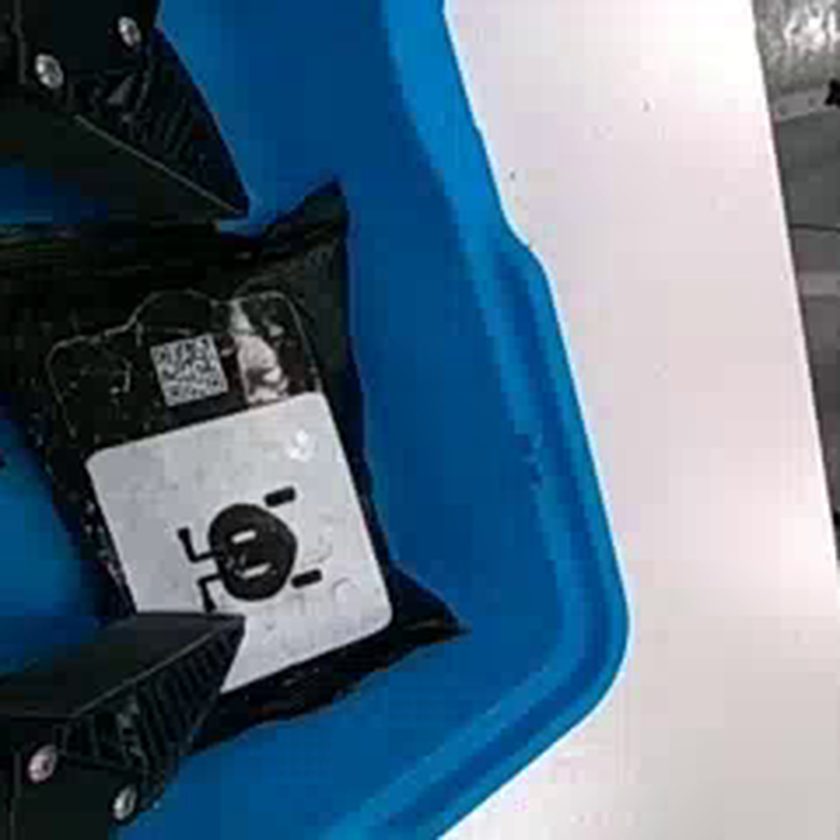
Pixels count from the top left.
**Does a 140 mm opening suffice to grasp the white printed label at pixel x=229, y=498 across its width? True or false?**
true

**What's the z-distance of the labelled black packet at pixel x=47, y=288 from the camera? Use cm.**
approximately 16.6 cm

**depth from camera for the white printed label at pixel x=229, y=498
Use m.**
approximately 0.178 m

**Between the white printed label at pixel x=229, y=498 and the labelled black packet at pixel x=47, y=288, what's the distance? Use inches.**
approximately 2.4 in

